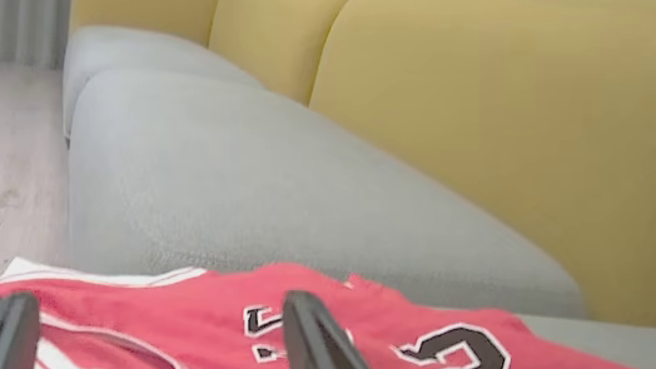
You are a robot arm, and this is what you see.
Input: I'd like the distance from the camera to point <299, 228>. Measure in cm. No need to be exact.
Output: It's 66 cm away.
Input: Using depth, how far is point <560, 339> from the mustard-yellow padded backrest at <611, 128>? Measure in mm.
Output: Approximately 450 mm.
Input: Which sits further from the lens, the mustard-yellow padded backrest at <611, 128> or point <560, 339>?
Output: The mustard-yellow padded backrest at <611, 128>, by depth.
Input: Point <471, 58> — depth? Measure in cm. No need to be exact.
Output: 116 cm.
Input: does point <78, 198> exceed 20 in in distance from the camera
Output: yes
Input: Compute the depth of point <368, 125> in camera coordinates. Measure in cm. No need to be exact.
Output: Its depth is about 142 cm.
